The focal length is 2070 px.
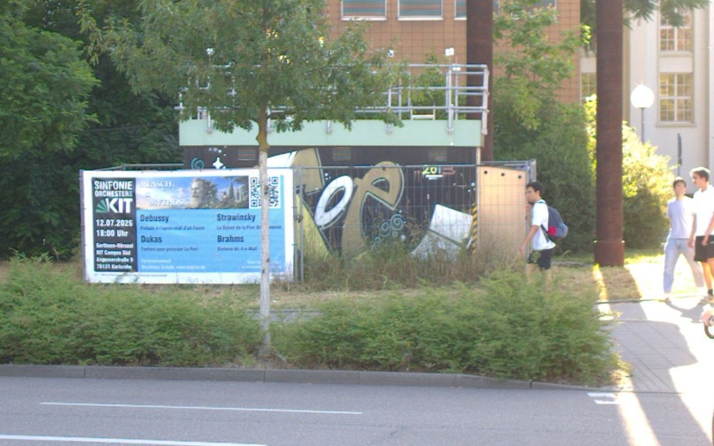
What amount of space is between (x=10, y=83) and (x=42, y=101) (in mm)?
602

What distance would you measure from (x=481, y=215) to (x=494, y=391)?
1219 cm

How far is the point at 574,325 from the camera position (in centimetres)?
2110

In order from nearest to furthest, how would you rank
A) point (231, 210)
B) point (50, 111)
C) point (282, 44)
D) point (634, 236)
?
point (282, 44) < point (231, 210) < point (50, 111) < point (634, 236)

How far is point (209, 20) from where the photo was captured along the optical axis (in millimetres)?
21255

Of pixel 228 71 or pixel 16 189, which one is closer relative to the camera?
pixel 228 71

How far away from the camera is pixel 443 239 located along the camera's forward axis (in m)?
31.9

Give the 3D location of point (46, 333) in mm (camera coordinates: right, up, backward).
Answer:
(-3351, -1181, -22244)

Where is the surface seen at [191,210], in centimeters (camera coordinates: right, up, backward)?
(-254, 19, -3188)

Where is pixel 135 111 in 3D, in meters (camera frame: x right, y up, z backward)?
(-4.32, 2.16, -40.19)

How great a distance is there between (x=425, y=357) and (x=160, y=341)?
2.87m

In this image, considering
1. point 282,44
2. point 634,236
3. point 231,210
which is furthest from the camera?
point 634,236

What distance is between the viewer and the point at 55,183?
3953 centimetres

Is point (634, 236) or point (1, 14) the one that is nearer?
point (1, 14)

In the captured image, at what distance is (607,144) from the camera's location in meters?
44.0

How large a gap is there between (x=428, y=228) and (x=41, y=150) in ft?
35.5

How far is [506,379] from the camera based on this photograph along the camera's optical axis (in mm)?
20745

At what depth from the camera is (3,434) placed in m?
15.9

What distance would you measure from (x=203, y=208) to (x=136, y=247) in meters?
1.27

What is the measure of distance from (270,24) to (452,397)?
4534 millimetres

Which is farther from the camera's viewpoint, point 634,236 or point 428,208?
point 634,236

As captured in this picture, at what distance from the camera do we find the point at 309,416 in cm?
1775

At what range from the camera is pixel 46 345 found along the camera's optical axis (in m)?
22.2
